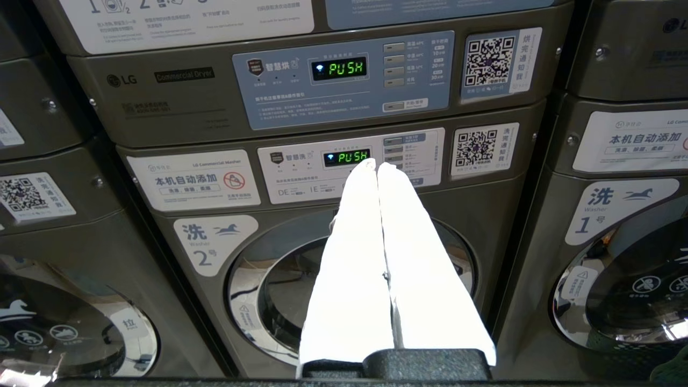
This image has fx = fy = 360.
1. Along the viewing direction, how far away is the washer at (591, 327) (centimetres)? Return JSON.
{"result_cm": 83.1}
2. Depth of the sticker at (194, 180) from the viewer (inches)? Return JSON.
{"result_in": 21.6}
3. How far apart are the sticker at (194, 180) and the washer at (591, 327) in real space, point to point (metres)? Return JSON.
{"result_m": 0.925}
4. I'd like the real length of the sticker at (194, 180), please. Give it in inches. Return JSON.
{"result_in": 7.1}
